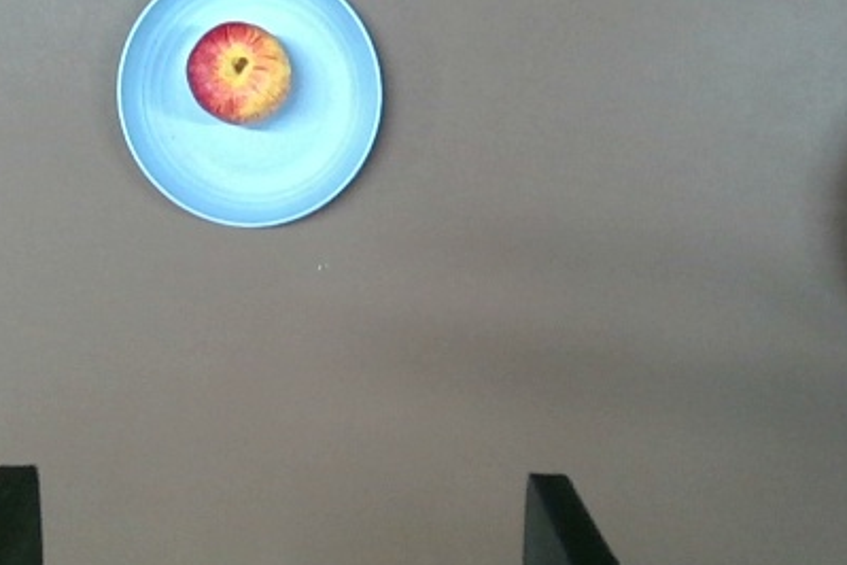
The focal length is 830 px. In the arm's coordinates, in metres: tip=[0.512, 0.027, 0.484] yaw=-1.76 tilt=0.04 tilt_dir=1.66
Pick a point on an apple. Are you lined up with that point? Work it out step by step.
Apple: at (236, 62)
Where the gripper would land: (346, 228)
Offset right in the picture ≈ -0.072 m
Offset up in the picture ≈ 0.126 m
Picture right, in the arm's axes = (cos(yaw), sin(yaw)) = (cos(-1.76), sin(-1.76)) = (-0.188, -0.982)
Picture up, in the arm's axes = (-sin(yaw), cos(yaw)) = (0.982, -0.188)
Move = offset right × picture right + offset up × picture up = -0.072 × (-0.188, -0.982) + 0.126 × (0.982, -0.188) = (0.137, 0.047) m
Target = tip + move = (0.512, 0.027) + (0.137, 0.047) = (0.649, 0.074) m
Distance to move = √(0.137² + 0.047²) = 0.145 m
Lined up (within 0.02 m)? 0.145 ≥ 0.02, so no
